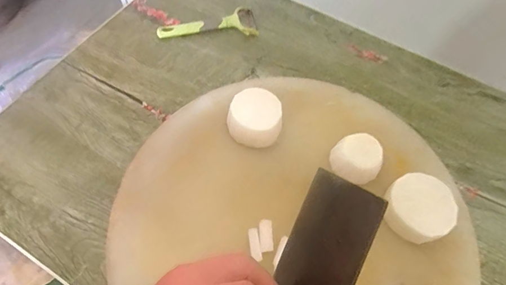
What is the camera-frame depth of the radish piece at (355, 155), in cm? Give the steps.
Edge pixels: (328, 159), (383, 159)
Real span across the view ~ 6.5 cm
Span in pixels = 383 - 328 = 55 px
Focal length ~ 340 px
Distance = focal length * real span / span in pixels = 340 * 6.5 / 55 = 40.2 cm
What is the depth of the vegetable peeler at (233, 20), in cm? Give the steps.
Edge pixels: (156, 28), (256, 25)
Real span across the view ~ 16.4 cm
Span in pixels = sqrt((256 - 156)**2 + (28 - 25)**2) = 100 px
Distance = focal length * real span / span in pixels = 340 * 16.4 / 100 = 55.8 cm
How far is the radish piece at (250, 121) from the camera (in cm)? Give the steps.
Edge pixels: (254, 87), (254, 147)
Real span across the view ~ 7.6 cm
Span in pixels = 147 - 87 = 60 px
Distance = focal length * real span / span in pixels = 340 * 7.6 / 60 = 43.1 cm
